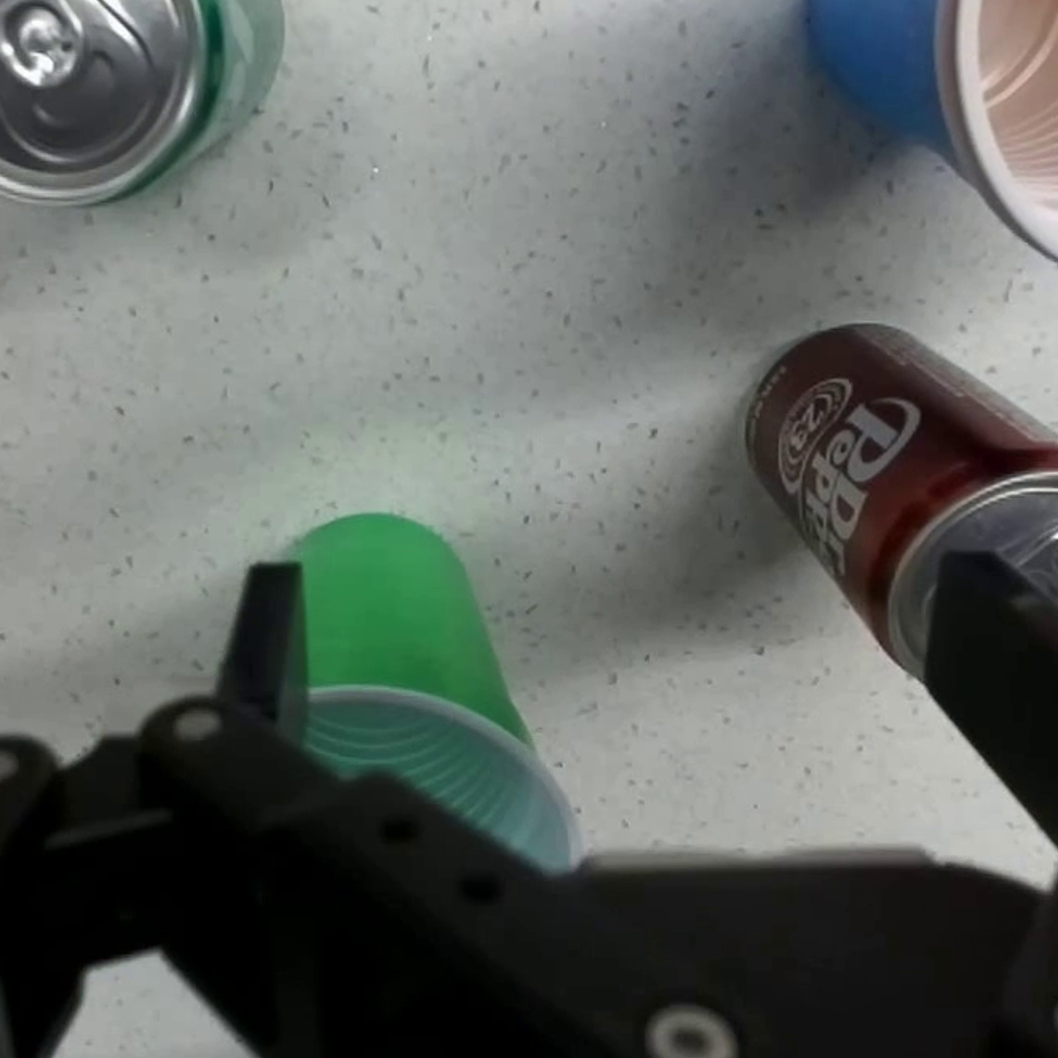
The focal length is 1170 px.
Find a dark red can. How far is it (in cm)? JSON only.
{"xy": [902, 452], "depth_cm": 25.2}
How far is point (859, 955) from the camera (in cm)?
8.6
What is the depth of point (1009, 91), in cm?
27.9
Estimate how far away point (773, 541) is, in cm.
34.5
